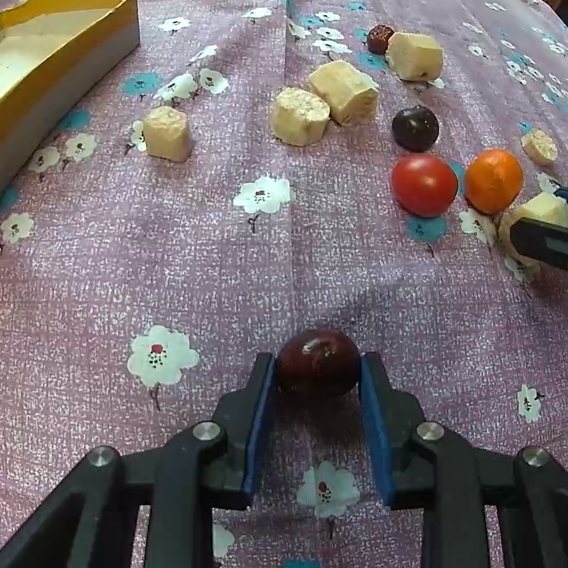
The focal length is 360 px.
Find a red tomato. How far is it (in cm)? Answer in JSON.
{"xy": [423, 181], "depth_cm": 15.5}
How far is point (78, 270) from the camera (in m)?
0.124
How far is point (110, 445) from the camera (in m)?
0.103
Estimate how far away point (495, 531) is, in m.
0.113
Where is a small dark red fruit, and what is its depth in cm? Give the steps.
Position in the image: (319, 362)
Endpoints: (275, 363), (360, 363)
Apparent span = 360 - 275 = 85 px
Real span: about 2.8 cm
Distance from the camera = focal length * real span / apparent span = 360 * 2.8 / 85 = 11.9 cm
